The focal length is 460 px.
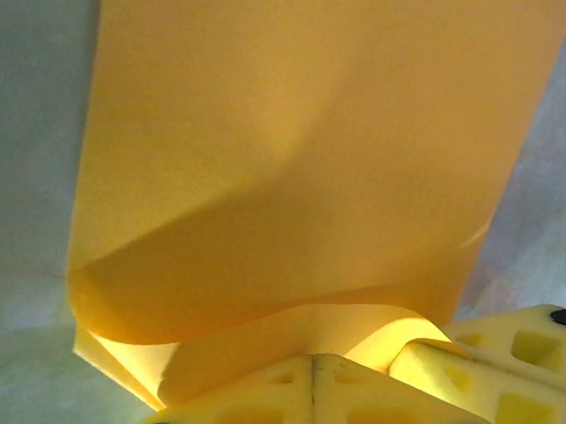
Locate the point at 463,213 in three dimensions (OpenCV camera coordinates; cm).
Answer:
(4.6, 0.0, 11.5)

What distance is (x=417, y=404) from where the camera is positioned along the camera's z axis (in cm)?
6.9

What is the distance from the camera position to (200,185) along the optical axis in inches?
2.58

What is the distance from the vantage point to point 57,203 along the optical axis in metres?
0.055

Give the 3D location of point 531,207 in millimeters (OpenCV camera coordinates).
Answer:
(81, -2, 144)

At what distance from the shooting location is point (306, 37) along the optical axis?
69 millimetres

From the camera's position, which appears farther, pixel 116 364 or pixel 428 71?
pixel 428 71

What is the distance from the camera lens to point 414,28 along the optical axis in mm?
83

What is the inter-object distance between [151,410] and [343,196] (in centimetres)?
4.8

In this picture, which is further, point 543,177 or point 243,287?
point 543,177

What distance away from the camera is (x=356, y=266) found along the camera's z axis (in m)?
0.092

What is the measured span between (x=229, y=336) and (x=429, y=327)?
55mm

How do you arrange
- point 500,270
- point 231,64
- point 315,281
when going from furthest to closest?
point 500,270 → point 315,281 → point 231,64

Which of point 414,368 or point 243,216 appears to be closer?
point 243,216

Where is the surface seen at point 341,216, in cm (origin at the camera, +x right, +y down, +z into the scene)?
(1.1, 0.1, 8.6)

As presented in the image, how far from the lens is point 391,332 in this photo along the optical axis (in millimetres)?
106

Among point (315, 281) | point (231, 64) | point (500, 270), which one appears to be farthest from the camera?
point (500, 270)

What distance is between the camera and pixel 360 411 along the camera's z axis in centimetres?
7.1

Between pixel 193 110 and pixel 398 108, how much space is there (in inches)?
1.71

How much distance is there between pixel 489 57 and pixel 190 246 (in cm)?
8.1

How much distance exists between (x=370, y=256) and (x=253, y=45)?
0.050m

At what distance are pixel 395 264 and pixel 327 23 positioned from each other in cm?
5.5

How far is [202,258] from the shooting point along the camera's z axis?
6.9 centimetres
